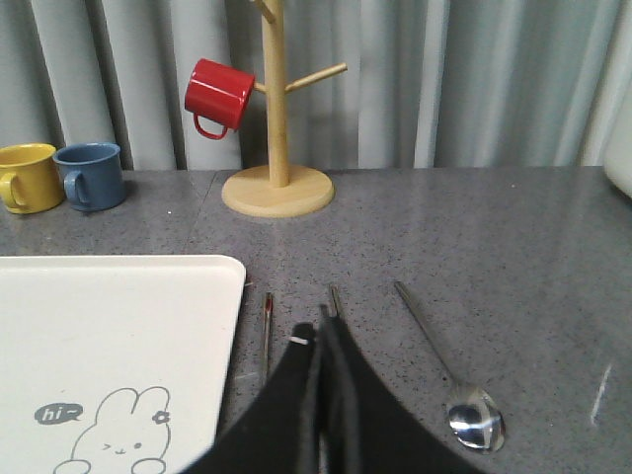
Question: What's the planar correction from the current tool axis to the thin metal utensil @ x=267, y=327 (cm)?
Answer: left: 4.4 cm, down: 15.4 cm

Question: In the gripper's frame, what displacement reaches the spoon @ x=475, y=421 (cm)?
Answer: right: 10.6 cm, down: 16.9 cm, forward: 16.7 cm

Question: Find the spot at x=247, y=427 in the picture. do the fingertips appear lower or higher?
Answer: higher

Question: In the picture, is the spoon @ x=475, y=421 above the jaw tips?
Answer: no

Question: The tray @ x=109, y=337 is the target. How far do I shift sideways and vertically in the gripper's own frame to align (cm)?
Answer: left: 17.3 cm, down: 15.7 cm

